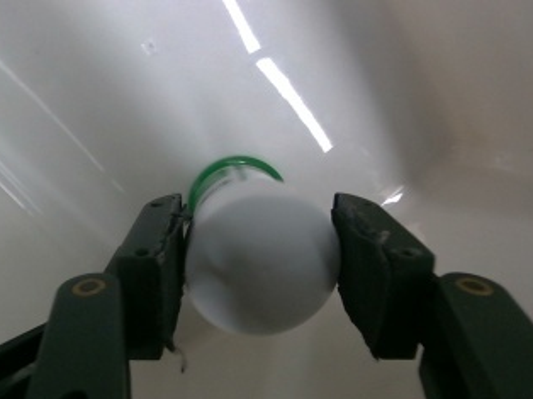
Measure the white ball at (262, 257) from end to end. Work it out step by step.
Real size ≈ 3.6 cm
Edge pixels: (262, 180), (262, 333)
Size in pixels = 333 - 180 = 153 px
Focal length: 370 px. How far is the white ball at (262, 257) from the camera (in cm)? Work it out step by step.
Depth = focal length × real size / size in pixels = 370 × 3.6 / 153 = 8.7 cm
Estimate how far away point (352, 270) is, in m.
0.086
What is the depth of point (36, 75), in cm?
12.8
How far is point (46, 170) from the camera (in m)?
0.137
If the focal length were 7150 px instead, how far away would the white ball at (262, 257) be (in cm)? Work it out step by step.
Depth = focal length × real size / size in pixels = 7150 × 3.6 / 153 = 168.2 cm
